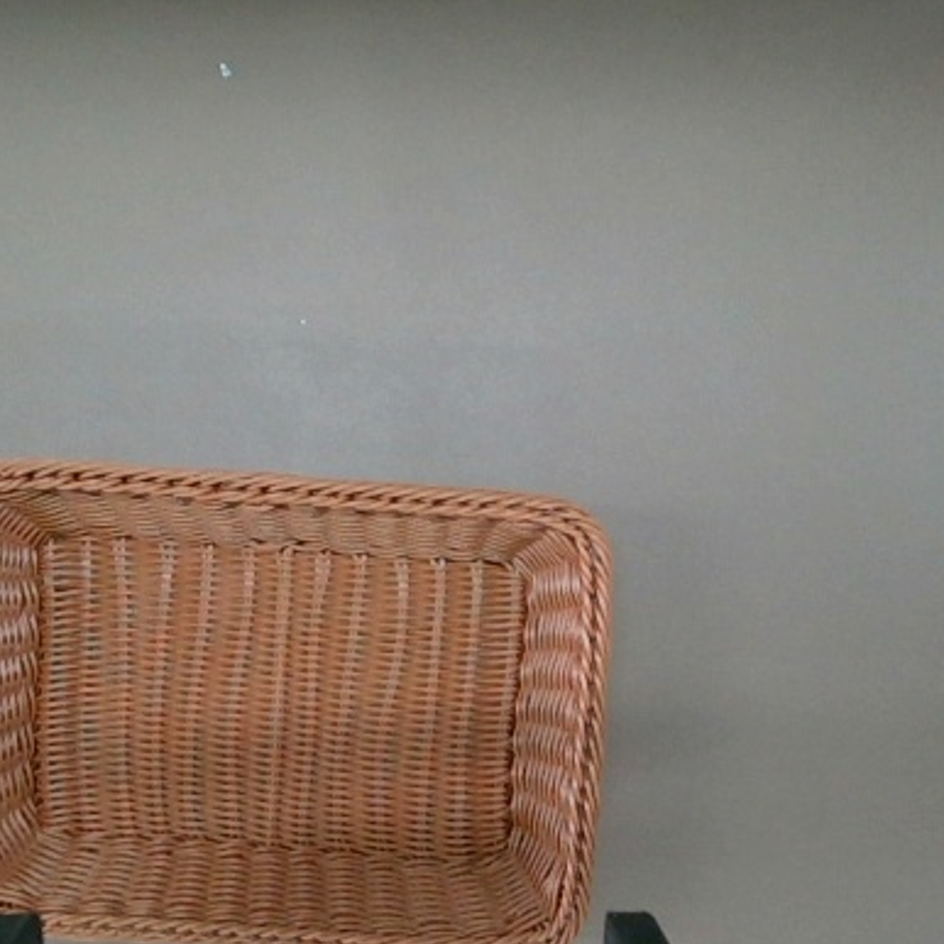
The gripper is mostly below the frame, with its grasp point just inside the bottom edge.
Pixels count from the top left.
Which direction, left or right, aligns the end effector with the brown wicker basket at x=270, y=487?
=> left
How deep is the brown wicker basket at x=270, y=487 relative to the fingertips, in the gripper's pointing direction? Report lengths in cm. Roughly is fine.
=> about 32 centimetres
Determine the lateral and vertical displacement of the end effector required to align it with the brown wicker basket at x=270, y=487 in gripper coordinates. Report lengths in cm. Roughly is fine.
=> 5 centimetres left, then 8 centimetres up
